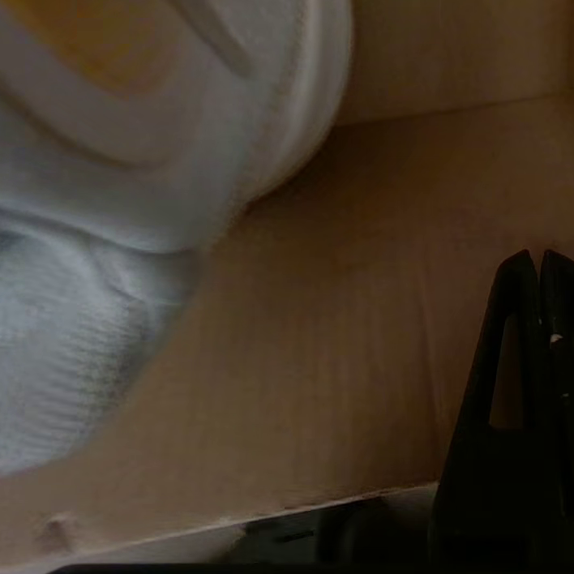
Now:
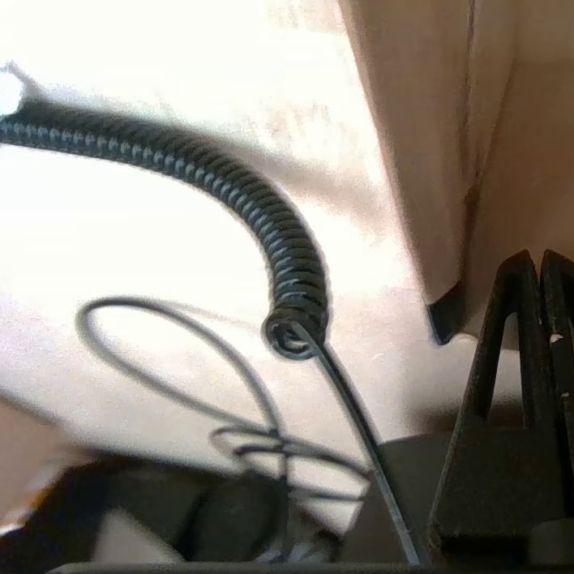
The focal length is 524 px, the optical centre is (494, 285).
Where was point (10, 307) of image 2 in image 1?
out of view
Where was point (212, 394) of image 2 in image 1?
out of view
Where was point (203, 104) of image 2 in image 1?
out of view
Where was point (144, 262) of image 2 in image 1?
out of view
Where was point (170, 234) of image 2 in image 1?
out of view
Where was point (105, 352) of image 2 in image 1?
out of view
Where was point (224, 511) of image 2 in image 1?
out of view
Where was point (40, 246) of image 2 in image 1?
out of view
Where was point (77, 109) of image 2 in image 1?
out of view
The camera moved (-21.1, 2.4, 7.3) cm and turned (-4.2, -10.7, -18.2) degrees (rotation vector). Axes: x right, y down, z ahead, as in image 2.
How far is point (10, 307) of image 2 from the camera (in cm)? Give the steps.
Same point in image 1: out of view, so can't triangulate
Estimated depth ≈ 49.0 cm
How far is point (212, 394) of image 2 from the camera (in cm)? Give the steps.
Same point in image 1: out of view, so can't triangulate
Estimated depth ≈ 59.0 cm
